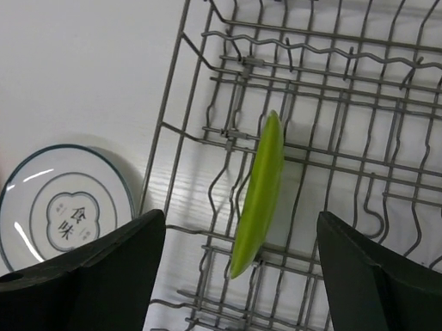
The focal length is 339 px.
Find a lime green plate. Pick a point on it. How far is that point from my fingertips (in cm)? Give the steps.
Where the fingertips would meet: at (239, 218), depth ≈ 14.9 cm
Lime green plate: at (262, 186), depth ≈ 24.1 cm
Forward = object depth - fingertip depth = 24.1 - 14.9 = 9.2 cm
Right of the fingertips ≈ 1.3 cm
Down from the fingertips ≈ -1.0 cm
Distance = √(forward² + right² + down²) = √(9.2² + 1.3² + (-1.0)²) = 9.3 cm
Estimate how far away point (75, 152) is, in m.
0.396
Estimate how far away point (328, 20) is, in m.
0.374
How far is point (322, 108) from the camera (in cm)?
37.1
